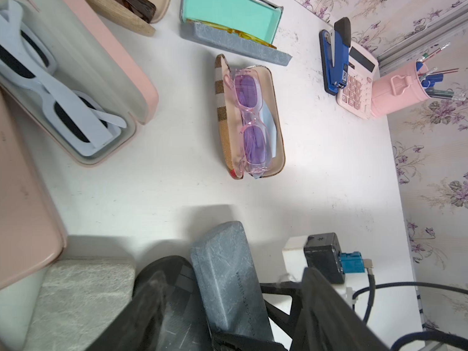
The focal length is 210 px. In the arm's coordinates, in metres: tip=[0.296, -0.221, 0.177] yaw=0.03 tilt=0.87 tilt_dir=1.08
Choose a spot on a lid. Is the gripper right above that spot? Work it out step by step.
Lid: pixel (3, 239)
Where the gripper would land: (162, 244)
Offset right in the image ≈ -0.124 m
Offset up in the image ≈ 0.012 m
Image right, in the arm's axes = (cos(yaw), sin(yaw)) = (cos(0.03), sin(0.03)) = (1.000, 0.030)
Image up, in the arm's axes = (-sin(yaw), cos(yaw)) = (-0.030, 1.000)
Move = offset right * image right + offset up * image up = -0.124 * (1.000, 0.030) + 0.012 * (-0.030, 1.000) = (-0.124, 0.008) m
Target = tip + move = (0.296, -0.221) + (-0.124, 0.008) = (0.172, -0.213) m
Length of the move = sqrt((-0.124)^2 + 0.008^2) = 0.124 m
Lined up (within 0.02 m)? 0.124 >= 0.02, so no
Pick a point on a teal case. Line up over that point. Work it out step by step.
Teal case: pixel (215, 2)
Where the gripper would land: (162, 244)
Offset right in the image ≈ 0.042 m
Offset up in the image ≈ 0.320 m
Image right, in the arm's axes = (cos(yaw), sin(yaw)) = (cos(0.03), sin(0.03)) = (1.000, 0.030)
Image up, in the arm's axes = (-sin(yaw), cos(yaw)) = (-0.030, 1.000)
Move = offset right * image right + offset up * image up = 0.042 * (1.000, 0.030) + 0.320 * (-0.030, 1.000) = (0.032, 0.321) m
Target = tip + move = (0.296, -0.221) + (0.032, 0.321) = (0.328, 0.100) m
Length of the move = sqrt(0.032^2 + 0.321^2) = 0.323 m
Lined up before moving (within 0.02 m)? 0.323 >= 0.02, so no
